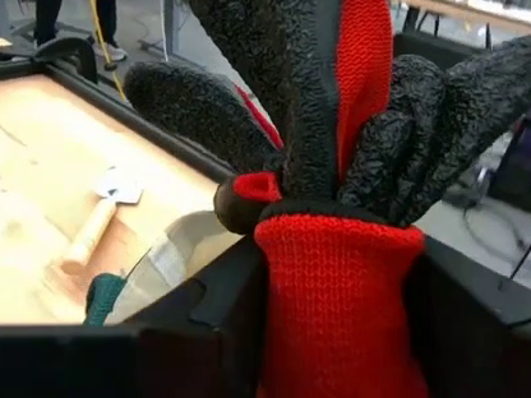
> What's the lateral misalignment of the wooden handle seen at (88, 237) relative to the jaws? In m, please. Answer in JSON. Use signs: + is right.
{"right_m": -0.182}
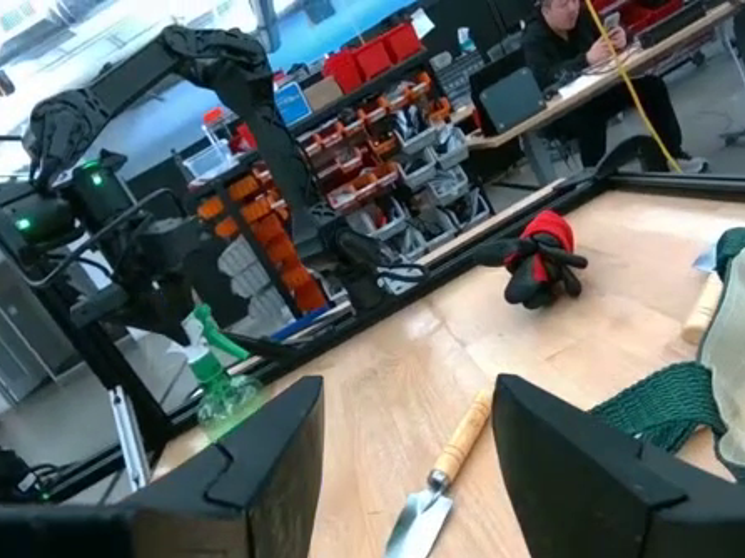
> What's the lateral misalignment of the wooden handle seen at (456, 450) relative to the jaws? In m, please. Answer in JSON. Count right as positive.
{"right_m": 0.064}
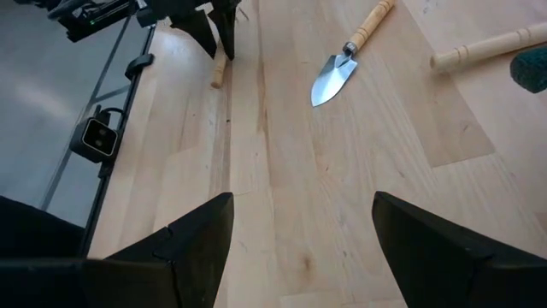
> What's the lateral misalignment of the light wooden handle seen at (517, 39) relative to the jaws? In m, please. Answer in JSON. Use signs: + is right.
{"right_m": 0.202}
